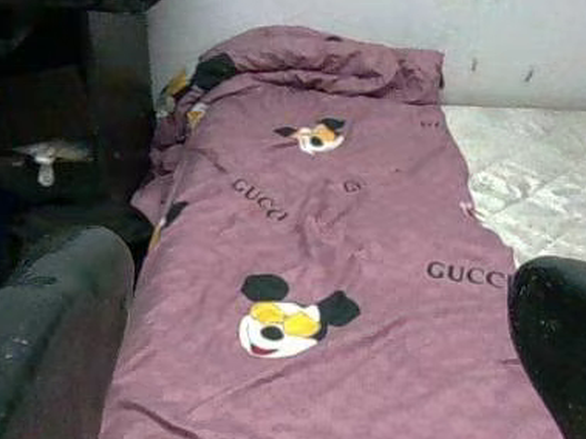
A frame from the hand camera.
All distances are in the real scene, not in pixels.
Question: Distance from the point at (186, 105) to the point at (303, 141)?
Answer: 31.5 cm.

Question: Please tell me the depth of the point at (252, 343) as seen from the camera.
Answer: 64.1 cm.

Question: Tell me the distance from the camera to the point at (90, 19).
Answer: 91.0 cm.

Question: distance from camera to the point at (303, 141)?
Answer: 103.9 cm.

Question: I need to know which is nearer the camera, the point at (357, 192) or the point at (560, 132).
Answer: The point at (357, 192).

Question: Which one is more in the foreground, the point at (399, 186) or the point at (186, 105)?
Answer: The point at (399, 186).

